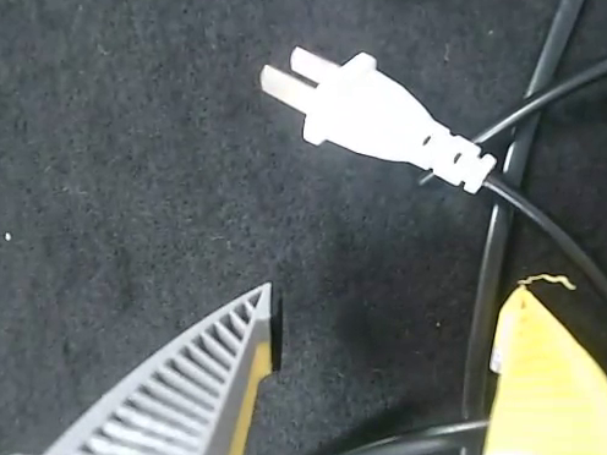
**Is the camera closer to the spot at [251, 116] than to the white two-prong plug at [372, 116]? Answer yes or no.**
No.

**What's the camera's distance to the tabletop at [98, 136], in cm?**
15.9cm.

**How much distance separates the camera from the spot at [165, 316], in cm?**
15.1cm.

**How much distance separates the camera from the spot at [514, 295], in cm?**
11.5cm.

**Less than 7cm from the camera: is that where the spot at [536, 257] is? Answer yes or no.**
No.

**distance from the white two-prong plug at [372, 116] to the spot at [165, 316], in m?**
0.078m.

